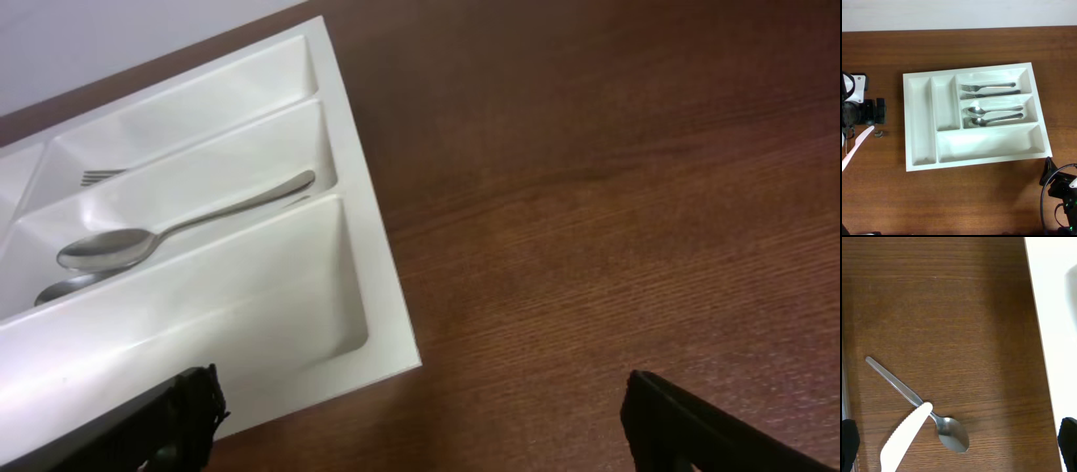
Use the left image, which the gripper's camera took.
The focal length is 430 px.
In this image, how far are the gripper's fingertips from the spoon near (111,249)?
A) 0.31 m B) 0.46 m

A) 0.31 m

